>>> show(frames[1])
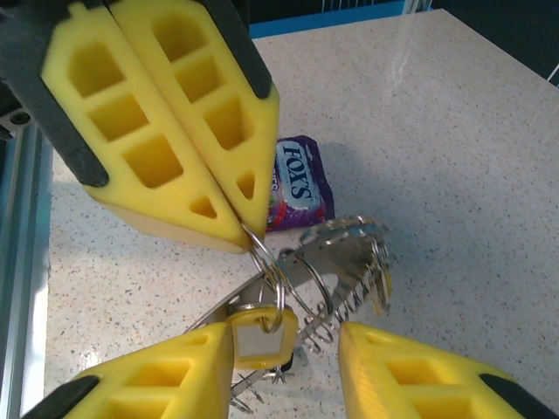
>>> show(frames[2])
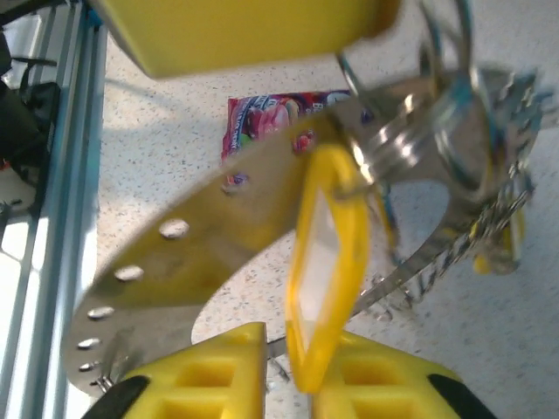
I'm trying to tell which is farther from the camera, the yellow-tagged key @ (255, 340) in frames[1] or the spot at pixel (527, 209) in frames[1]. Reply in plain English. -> The spot at pixel (527, 209) in frames[1], I'd say.
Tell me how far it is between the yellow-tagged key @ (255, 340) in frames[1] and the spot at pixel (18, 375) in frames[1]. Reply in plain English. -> Approximately 10.7 in.
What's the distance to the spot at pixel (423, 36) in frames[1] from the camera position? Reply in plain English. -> Its depth is about 23.6 in.
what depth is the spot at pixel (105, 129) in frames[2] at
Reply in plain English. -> Depth: 15.2 in.
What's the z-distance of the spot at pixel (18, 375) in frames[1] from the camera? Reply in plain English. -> It's about 10.5 in away.
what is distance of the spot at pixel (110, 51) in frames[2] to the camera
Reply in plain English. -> 18.5 in.
